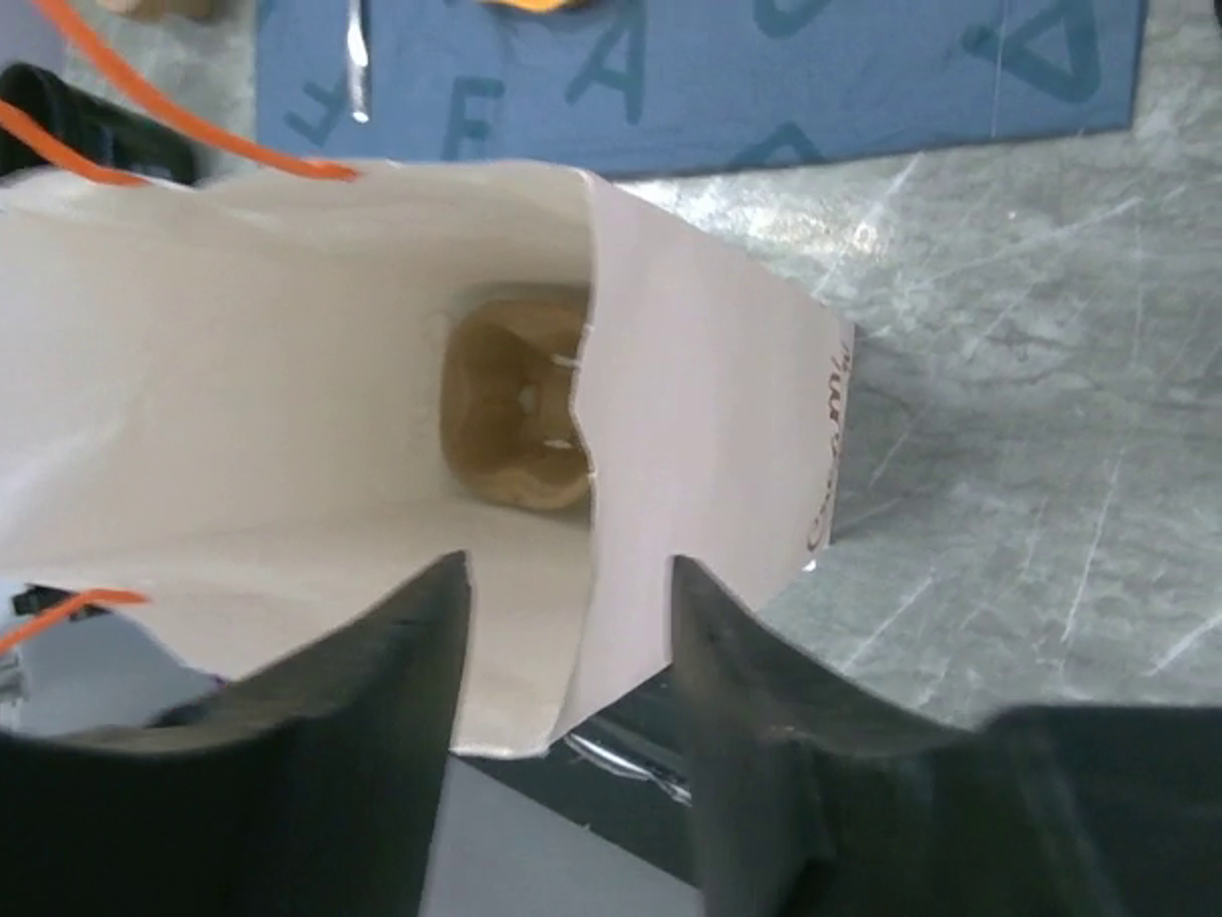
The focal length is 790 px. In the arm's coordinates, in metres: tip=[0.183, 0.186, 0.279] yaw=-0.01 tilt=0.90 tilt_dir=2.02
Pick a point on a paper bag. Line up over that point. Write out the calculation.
Paper bag: pixel (206, 373)
Where the gripper would land: (640, 549)
Error right in the picture ≈ -0.193 m
Error up in the picture ≈ 0.043 m
Picture right, in the arm's axes = (cos(yaw), sin(yaw)) = (cos(-0.01), sin(-0.01)) = (1.000, -0.010)
Picture up, in the arm's axes = (-sin(yaw), cos(yaw)) = (0.010, 1.000)
Move = error right * picture right + error up * picture up = -0.193 * (1.000, -0.010) + 0.043 * (0.010, 1.000) = (-0.193, 0.045) m
Goal = tip + move = (0.183, 0.186) + (-0.193, 0.045) = (-0.010, 0.231) m
Distance to move = sqrt((-0.193)^2 + 0.045^2) = 0.198 m
Lined up to begin with (within 0.02 m)? 0.198 >= 0.02, so no
